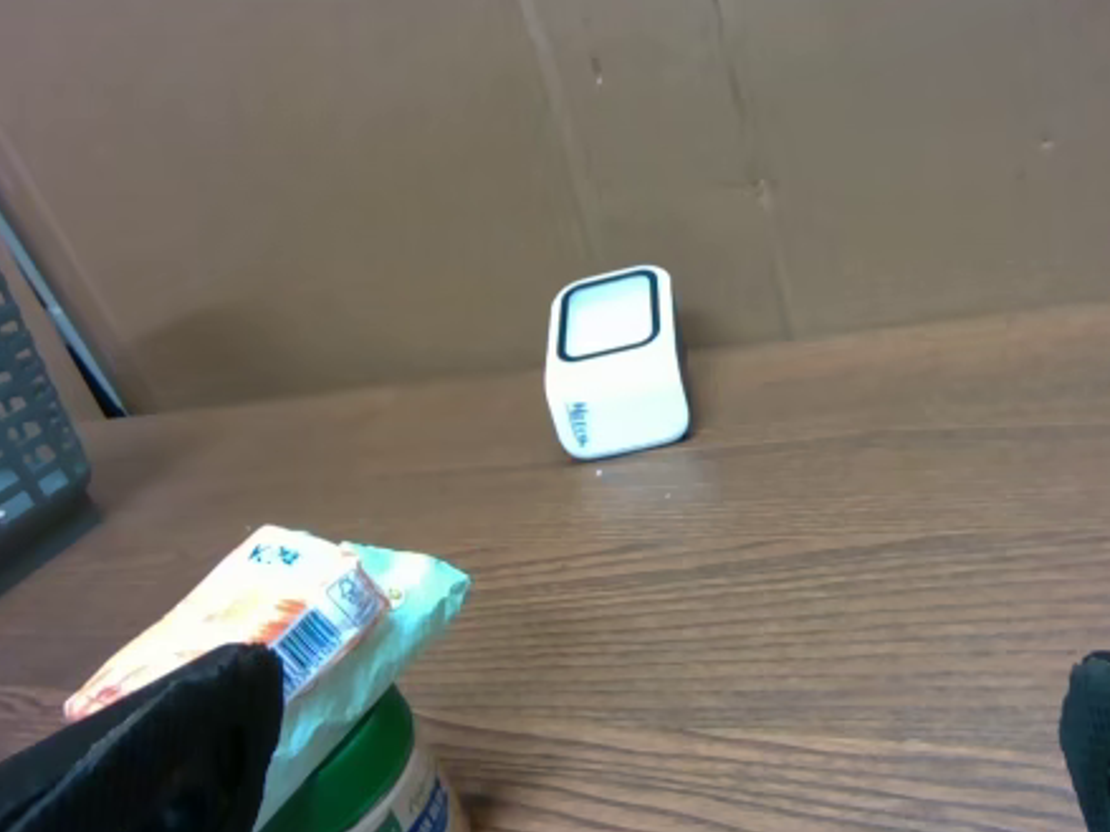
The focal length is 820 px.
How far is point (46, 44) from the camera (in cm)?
74.9
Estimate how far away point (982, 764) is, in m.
0.281
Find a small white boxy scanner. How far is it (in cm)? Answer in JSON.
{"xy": [618, 400], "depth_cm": 53.3}
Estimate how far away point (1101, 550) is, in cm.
35.9
